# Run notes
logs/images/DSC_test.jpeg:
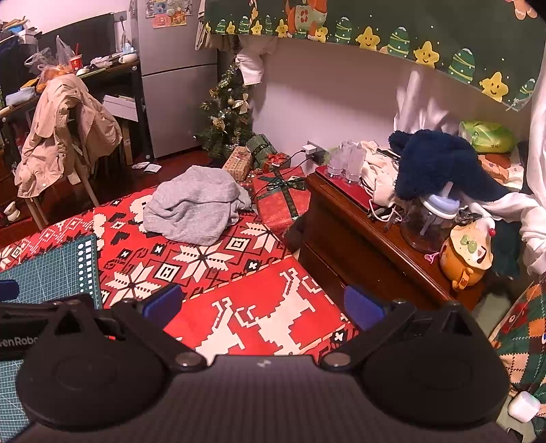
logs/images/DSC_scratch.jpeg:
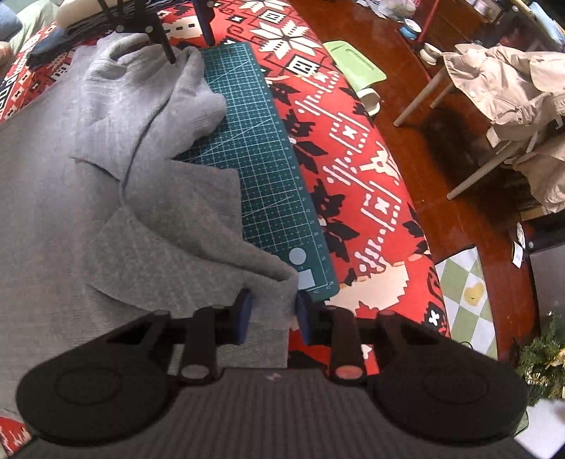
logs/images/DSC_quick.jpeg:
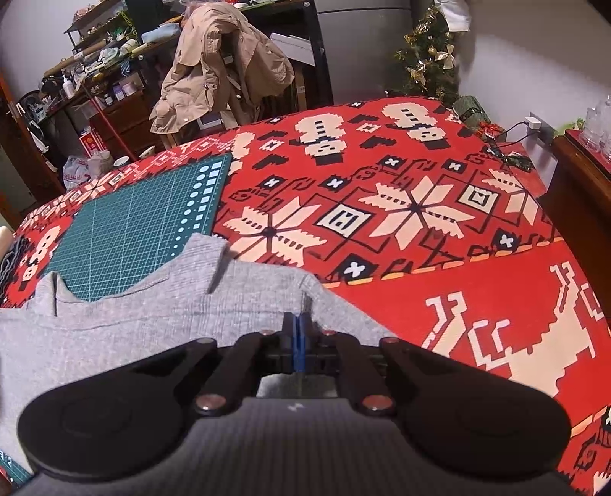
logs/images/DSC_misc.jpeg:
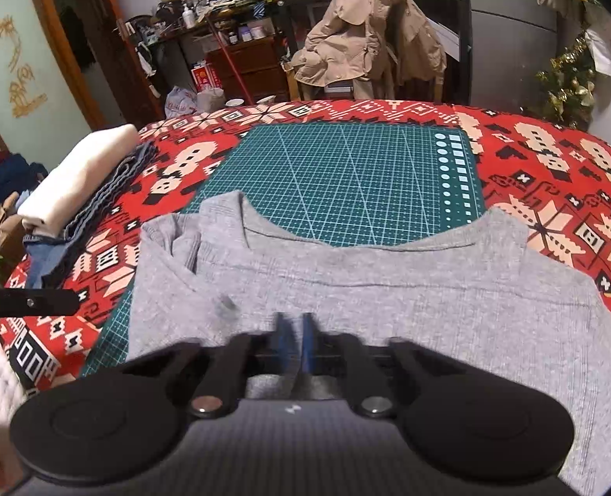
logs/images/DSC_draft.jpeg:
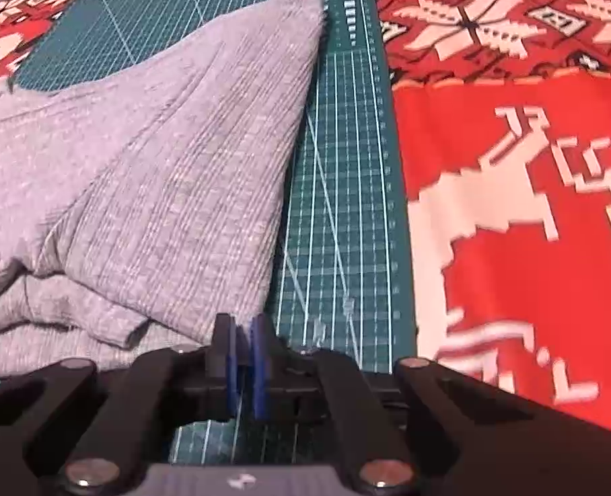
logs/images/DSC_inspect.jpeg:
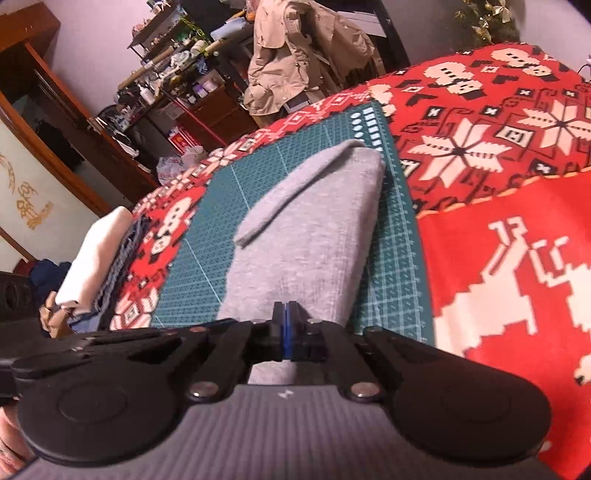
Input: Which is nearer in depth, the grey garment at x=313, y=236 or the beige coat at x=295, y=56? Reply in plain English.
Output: Looks like the grey garment.
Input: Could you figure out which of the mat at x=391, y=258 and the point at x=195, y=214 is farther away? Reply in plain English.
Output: It would be the point at x=195, y=214.
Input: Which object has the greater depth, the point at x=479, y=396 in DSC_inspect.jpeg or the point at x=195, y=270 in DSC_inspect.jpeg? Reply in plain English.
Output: The point at x=195, y=270 in DSC_inspect.jpeg is deeper.
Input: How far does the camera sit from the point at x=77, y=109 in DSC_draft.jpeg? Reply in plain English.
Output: It's roughly 257 millimetres from the lens.
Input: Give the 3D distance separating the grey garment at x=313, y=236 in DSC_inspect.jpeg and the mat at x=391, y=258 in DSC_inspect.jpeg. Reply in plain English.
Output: approx 56 millimetres
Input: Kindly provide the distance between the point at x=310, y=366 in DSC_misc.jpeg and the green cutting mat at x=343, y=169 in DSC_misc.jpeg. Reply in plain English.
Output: roughly 230 millimetres
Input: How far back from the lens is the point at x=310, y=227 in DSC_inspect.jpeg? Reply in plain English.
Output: Depth: 181 millimetres.
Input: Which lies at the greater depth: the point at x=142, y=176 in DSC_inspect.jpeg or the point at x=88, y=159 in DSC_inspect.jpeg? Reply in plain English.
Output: The point at x=88, y=159 in DSC_inspect.jpeg, I'd say.
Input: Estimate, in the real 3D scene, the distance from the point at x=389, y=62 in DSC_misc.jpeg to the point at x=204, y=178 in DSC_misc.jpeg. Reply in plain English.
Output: About 872 millimetres, straight-line.
